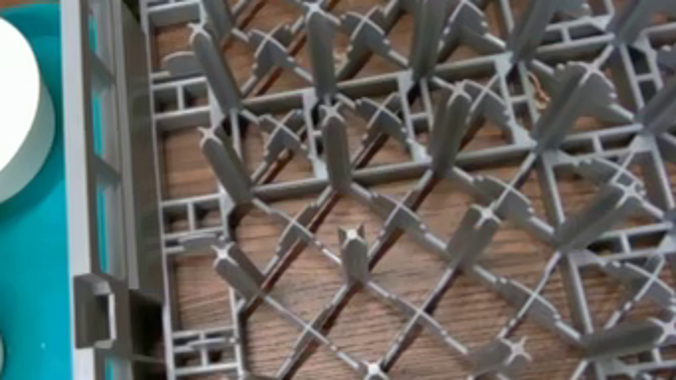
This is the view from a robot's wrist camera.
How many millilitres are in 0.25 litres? 250 millilitres
what depth is the dish rack near 431,175 at
I need it in metres. Format: JSON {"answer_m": 0.348}
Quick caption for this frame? A close view of an empty grey pronged plastic rack on a wood-grain surface, next to something teal with a white rounded object.
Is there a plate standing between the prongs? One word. No
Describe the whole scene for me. A grey plastic rack with rows of upright prongs and a crisscross lattice base fills most of the view, with a brown wood-grain surface showing through the gaps. On the left, past the rack's side wall, there is a bright teal area with a white rounded object partly in view.
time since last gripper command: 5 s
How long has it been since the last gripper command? The last gripper command was 5 s ago.
How far into the scene is the point at 502,151, counting from the camera (metres)? Format: JSON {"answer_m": 0.349}
